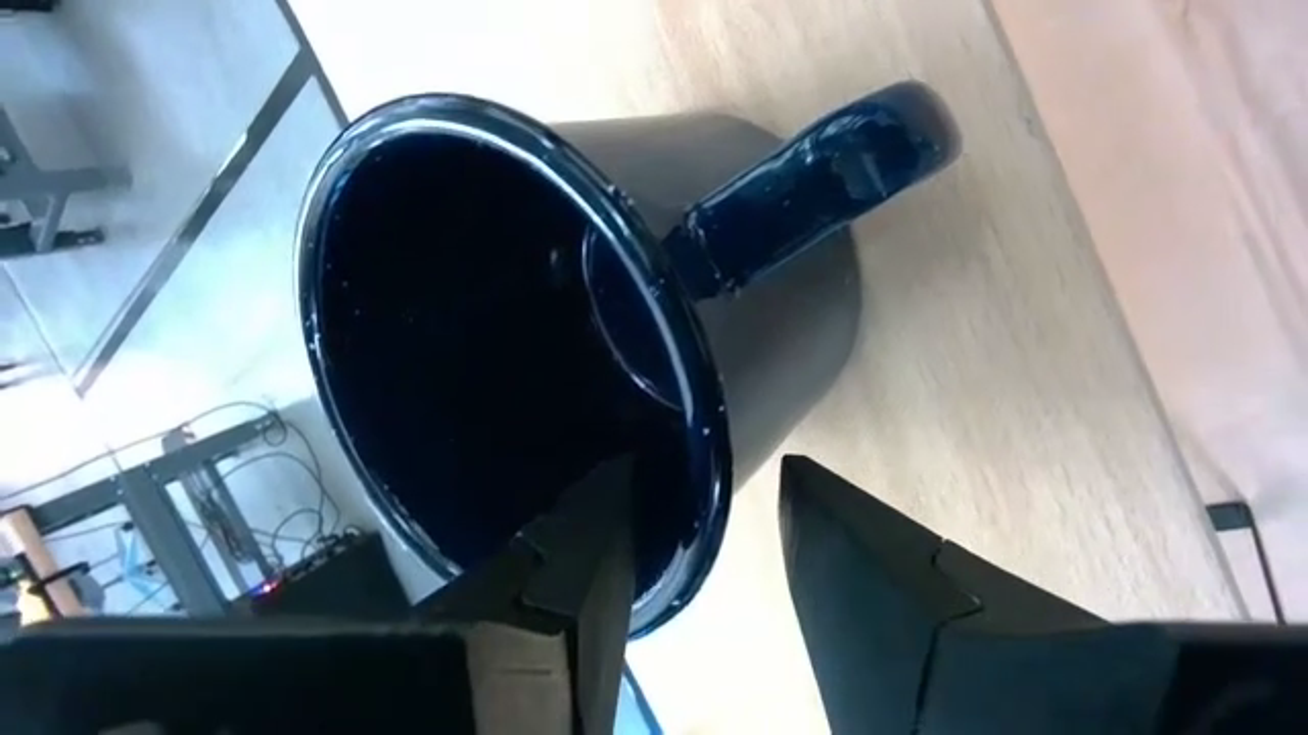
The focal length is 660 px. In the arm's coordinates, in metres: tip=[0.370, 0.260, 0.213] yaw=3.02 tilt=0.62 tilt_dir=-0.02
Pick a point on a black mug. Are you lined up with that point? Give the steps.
Black mug: pixel (530, 307)
Going straight down, the gripper lands at: (719, 488)
Gap right in the image ≈ -0.065 m
Gap up in the image ≈ 0.014 m
Image right, in the arm's axes = (cos(yaw), sin(yaw)) = (cos(3.02), sin(3.02)) = (-0.993, 0.121)
Image up, in the arm's axes = (-sin(yaw), cos(yaw)) = (-0.121, -0.993)
Move = gap right × image right + gap up × image up = -0.065 × (-0.993, 0.121) + 0.014 × (-0.121, -0.993) = (0.063, -0.022) m
New position = tip + move = (0.370, 0.260) + (0.063, -0.022) = (0.433, 0.238) m
Distance to move = √(0.063² + (-0.022)²) = 0.067 m
Lined up (within 0.02 m)? 0.067 ≥ 0.02, so no
